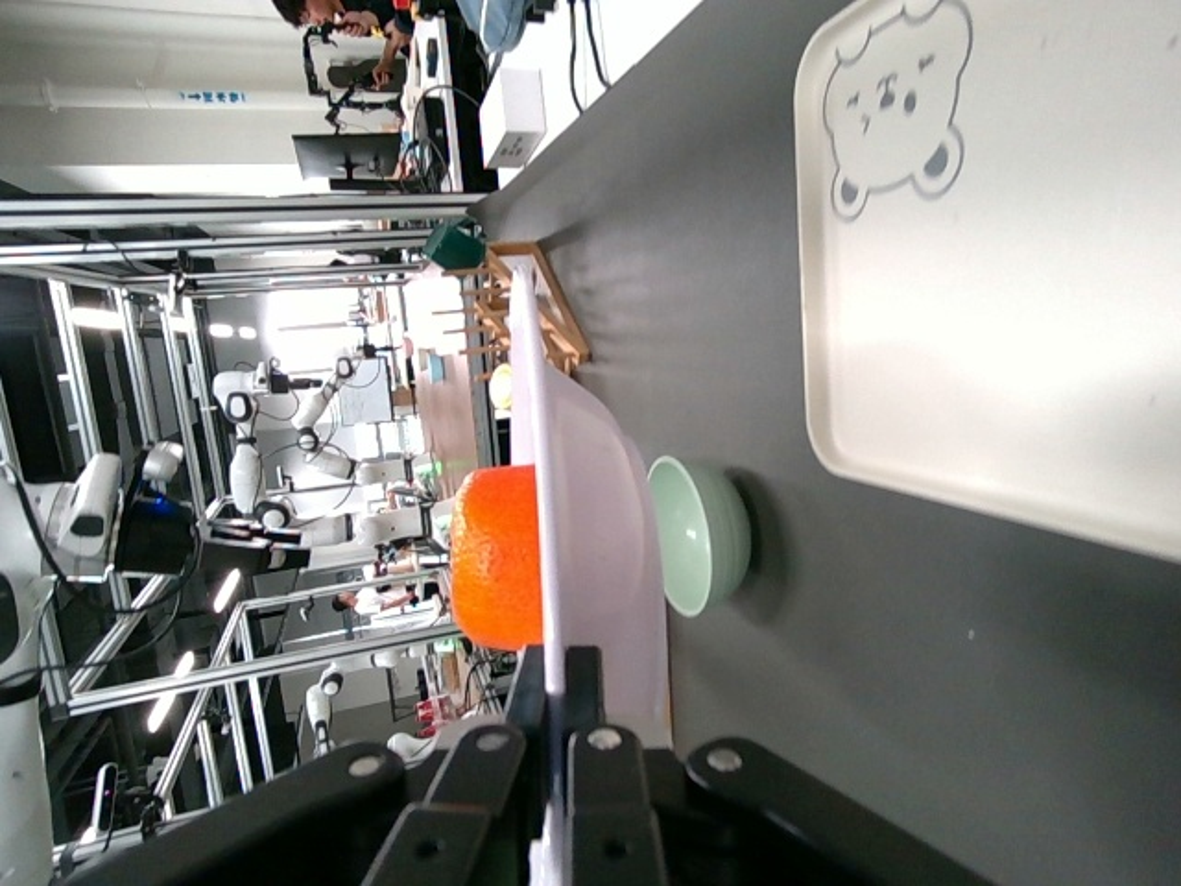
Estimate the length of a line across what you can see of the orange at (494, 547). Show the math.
True size ≈ 5.2 cm
Opposite edges: (491, 468), (498, 649)
Size in the image = √((498 − 491)² + (649 − 468)²) = 181 px
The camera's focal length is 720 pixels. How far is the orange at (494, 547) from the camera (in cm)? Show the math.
Depth = focal length × true size / size in the image = 720 × 5.2 / 181 = 20.7 cm
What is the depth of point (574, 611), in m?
0.14
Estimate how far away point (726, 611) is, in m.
0.65
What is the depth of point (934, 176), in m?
0.36
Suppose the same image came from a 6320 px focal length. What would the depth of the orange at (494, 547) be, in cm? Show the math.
Depth = focal length × true size / size in the image = 6320 × 5.2 / 181 = 181.6 cm
